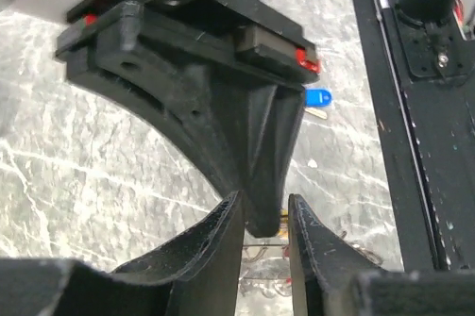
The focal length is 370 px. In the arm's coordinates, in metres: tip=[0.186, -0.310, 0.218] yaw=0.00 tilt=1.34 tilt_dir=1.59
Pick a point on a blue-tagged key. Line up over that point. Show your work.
Blue-tagged key: at (316, 96)
Going straight down, the gripper lands at: (278, 231)
Gap right in the image ≈ 0.023 m
Gap up in the image ≈ 0.195 m
Image right, in the arm's axes = (cos(yaw), sin(yaw)) = (cos(0.00), sin(0.00)) = (1.000, 0.000)
Image up, in the arm's axes = (-sin(yaw), cos(yaw)) = (0.000, 1.000)
Move = gap right * image right + gap up * image up = 0.023 * (1.000, 0.000) + 0.195 * (0.000, 1.000) = (0.023, 0.195) m
Goal = tip + move = (0.186, -0.310) + (0.023, 0.195) = (0.209, -0.115) m
Length of the move = sqrt(0.023^2 + 0.195^2) = 0.196 m
Lined up to begin with (within 0.02 m)? 0.196 >= 0.02, so no
